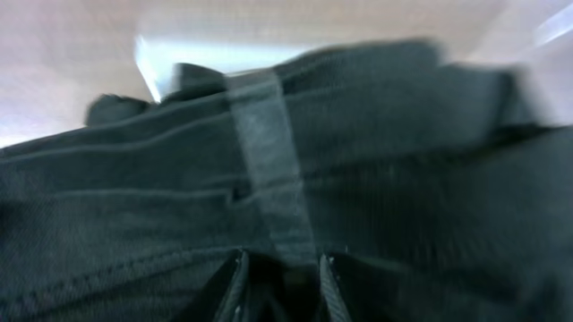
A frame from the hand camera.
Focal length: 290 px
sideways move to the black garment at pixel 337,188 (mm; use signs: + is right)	33
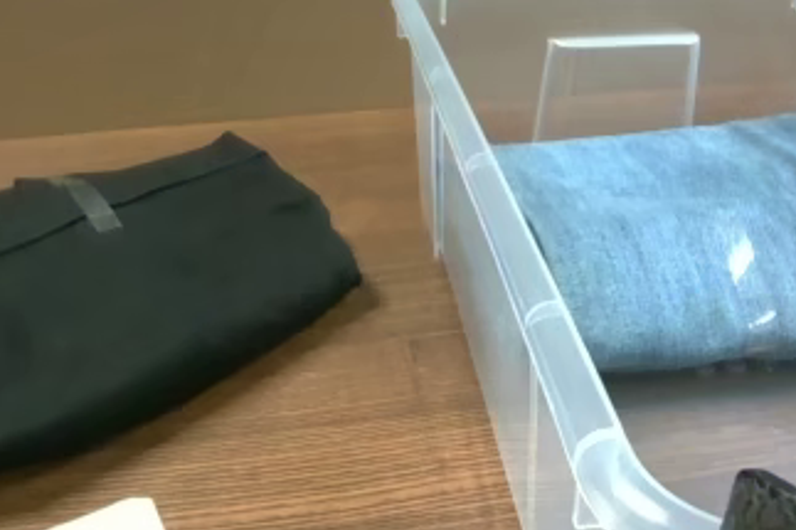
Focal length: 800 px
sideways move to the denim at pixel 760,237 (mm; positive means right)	180
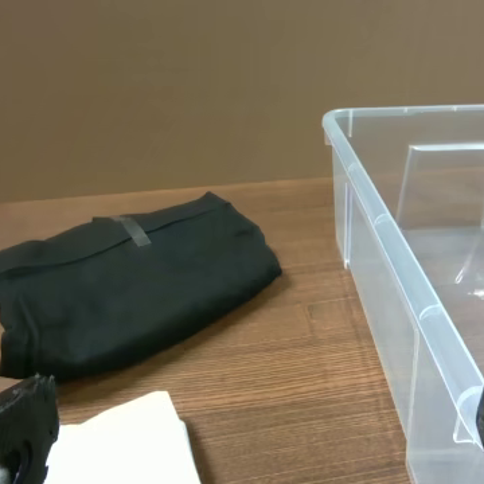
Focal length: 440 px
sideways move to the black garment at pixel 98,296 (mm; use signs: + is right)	-136
